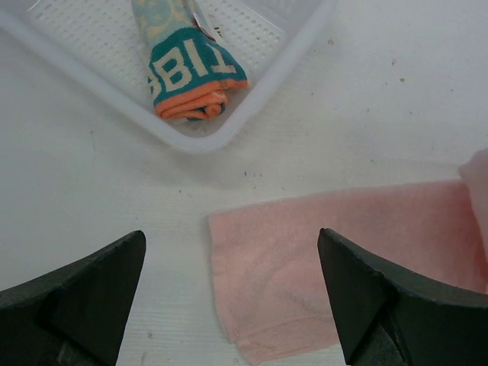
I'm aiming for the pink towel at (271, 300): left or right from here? Right, that's it.
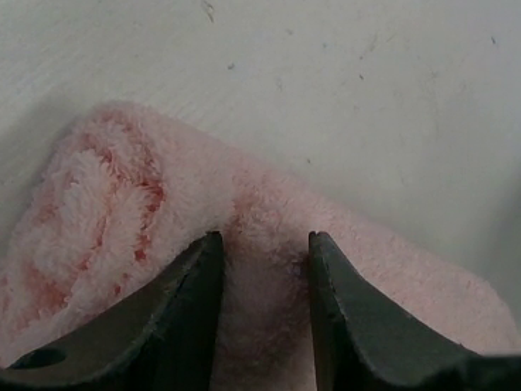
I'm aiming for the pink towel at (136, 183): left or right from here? Left, that's it.
